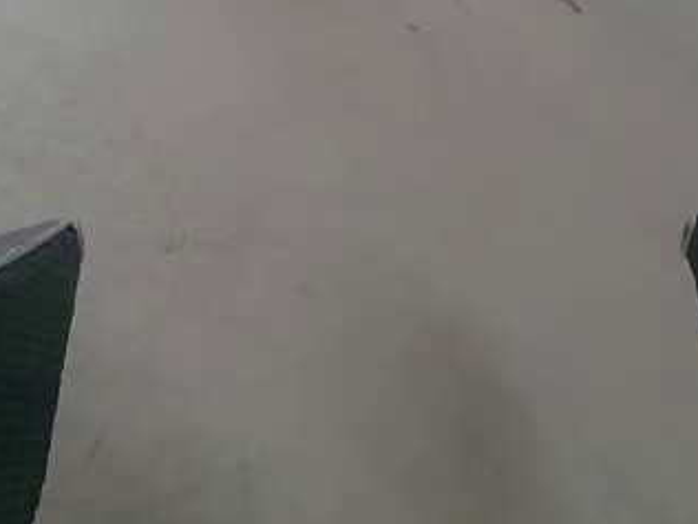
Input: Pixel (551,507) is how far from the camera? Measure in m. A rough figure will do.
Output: 0.13 meters
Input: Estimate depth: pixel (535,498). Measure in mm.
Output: 134 millimeters
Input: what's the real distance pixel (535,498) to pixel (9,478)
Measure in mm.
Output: 81 millimeters
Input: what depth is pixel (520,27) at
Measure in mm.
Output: 210 millimeters
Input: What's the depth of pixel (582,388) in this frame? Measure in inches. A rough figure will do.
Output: 6 inches
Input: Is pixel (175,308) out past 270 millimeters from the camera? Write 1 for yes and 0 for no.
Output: 0
